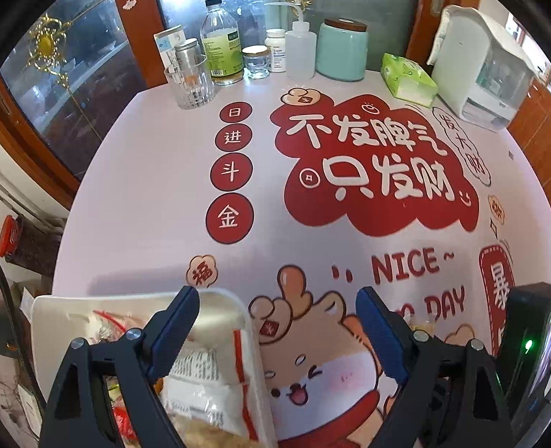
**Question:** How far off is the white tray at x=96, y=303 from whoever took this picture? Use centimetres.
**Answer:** approximately 12.5 centimetres

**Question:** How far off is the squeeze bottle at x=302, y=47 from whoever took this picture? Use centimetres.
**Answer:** approximately 31.4 centimetres

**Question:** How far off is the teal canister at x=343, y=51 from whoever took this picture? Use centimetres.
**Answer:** approximately 31.0 centimetres

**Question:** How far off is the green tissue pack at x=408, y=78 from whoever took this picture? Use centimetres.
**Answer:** approximately 30.4 centimetres

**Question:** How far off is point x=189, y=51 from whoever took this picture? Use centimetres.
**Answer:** approximately 30.2 centimetres

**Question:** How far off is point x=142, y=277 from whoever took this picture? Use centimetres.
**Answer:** approximately 20.8 centimetres

